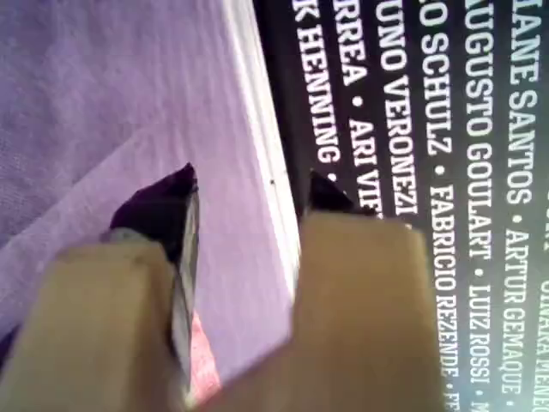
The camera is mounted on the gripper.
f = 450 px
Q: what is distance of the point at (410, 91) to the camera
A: Around 49.3 cm.
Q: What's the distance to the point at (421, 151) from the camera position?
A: The camera is 52.6 cm from the point at (421, 151).
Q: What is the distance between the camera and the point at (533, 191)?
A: Depth: 51.7 cm.
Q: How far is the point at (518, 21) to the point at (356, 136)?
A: About 19.3 cm.
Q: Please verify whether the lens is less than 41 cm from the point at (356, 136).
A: no
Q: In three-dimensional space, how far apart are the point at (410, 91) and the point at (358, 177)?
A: I get 12.0 cm.
